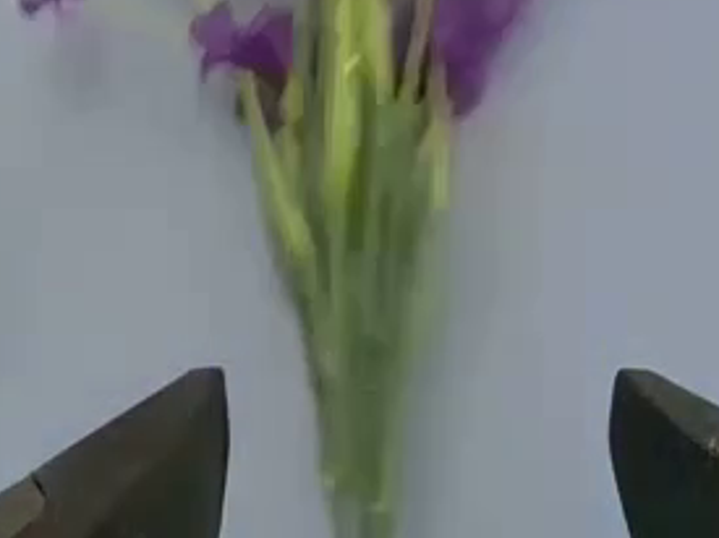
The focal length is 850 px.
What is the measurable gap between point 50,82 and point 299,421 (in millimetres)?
151

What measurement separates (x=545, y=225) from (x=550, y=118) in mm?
34

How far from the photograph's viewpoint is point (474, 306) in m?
0.228

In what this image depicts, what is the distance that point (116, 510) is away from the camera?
6.8 centimetres

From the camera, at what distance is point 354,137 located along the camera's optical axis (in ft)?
0.748

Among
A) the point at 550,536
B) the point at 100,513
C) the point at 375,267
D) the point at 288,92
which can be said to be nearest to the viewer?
the point at 100,513

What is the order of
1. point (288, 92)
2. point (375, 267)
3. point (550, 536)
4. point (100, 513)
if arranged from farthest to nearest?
point (288, 92) > point (375, 267) > point (550, 536) > point (100, 513)

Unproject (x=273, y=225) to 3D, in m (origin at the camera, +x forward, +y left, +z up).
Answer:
(0.248, 0.025, 0.013)

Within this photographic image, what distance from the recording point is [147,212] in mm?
259

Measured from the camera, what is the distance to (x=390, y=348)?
220mm

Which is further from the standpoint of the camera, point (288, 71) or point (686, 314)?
point (288, 71)

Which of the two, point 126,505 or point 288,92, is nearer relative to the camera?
point 126,505

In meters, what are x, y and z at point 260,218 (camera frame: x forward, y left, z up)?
(0.250, 0.029, 0.015)

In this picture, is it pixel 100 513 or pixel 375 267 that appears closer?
pixel 100 513

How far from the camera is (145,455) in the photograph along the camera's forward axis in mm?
78

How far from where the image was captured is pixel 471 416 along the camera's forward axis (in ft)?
0.712

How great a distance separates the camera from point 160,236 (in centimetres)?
25.5

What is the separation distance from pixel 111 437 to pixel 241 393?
0.493 feet

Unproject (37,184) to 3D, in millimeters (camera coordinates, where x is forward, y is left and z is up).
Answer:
(272, 104, 27)

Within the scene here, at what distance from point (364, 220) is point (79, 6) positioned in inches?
5.76

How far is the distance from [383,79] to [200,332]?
8.8 cm

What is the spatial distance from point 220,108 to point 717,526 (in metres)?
0.216

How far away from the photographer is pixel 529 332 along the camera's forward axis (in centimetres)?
22.2
